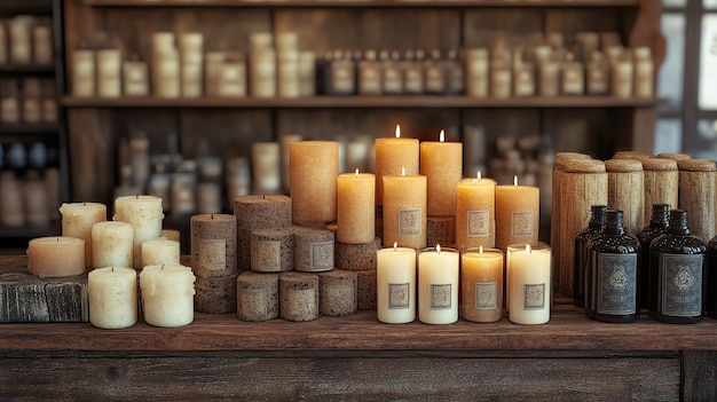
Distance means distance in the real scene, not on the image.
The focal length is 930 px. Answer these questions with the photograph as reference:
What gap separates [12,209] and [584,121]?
83.9 inches

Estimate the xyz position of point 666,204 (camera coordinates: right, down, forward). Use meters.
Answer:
(0.50, 0.01, 1.52)

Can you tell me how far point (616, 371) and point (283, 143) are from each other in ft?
6.70

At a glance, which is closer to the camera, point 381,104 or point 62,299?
point 62,299

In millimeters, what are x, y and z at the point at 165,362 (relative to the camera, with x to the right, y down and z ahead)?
(-300, 251, 1441)

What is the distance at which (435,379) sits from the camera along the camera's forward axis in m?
1.45

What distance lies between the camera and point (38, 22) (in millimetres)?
3320

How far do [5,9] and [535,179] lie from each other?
6.70 ft

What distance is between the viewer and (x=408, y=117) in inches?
136

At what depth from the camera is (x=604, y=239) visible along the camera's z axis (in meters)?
1.45

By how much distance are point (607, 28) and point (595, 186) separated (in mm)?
2048

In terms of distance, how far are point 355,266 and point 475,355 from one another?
0.26 meters

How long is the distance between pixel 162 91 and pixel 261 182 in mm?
470

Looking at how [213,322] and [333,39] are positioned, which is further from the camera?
[333,39]

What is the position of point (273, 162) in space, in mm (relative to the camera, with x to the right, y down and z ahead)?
(-301, -137, 3275)

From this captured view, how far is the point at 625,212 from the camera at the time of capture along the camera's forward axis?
159 centimetres

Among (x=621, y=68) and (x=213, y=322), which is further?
(x=621, y=68)

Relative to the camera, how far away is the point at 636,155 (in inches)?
68.5

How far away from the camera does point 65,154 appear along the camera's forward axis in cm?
334

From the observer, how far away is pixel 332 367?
1.44 m

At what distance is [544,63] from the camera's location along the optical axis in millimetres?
3246
